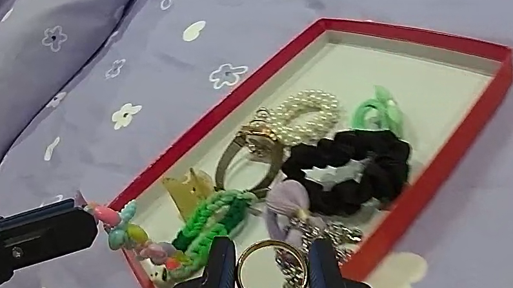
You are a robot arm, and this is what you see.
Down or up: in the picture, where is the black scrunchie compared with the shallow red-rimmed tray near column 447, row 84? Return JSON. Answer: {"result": "down"}
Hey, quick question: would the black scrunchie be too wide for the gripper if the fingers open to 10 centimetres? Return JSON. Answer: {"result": false}
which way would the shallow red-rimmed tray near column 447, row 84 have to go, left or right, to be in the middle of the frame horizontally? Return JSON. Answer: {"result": "left"}
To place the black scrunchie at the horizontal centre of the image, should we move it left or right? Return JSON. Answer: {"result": "left"}
